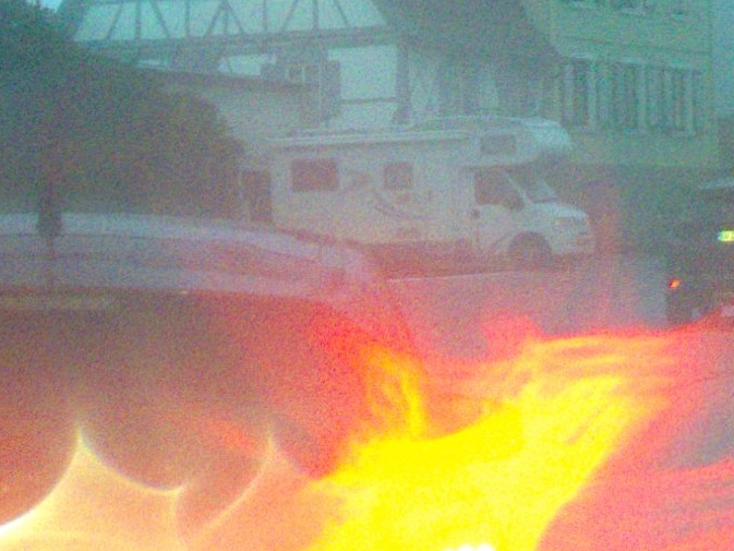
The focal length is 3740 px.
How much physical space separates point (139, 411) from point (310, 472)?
28 centimetres

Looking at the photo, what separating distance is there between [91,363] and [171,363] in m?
0.16

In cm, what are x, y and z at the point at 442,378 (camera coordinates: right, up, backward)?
(11, -16, -573)

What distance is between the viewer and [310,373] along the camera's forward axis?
5.65 metres

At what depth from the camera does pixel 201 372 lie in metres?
5.68

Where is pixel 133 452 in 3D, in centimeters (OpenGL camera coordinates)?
(-35, -26, -554)

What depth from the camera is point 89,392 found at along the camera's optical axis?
219 inches

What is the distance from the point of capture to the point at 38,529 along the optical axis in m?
5.51

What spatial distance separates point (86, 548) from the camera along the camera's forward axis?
18.3 feet

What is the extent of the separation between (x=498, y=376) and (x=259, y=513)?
0.43m

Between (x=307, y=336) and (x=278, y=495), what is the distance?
0.29 metres

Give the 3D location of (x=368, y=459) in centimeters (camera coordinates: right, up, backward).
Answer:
(0, -28, -563)

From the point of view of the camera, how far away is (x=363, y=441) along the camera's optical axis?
5.58 m

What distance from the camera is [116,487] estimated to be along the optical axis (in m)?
5.56

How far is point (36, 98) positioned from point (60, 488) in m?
34.3

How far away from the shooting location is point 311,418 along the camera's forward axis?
566 cm

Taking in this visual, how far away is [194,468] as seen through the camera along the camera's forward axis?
562 centimetres

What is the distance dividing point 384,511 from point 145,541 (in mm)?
357
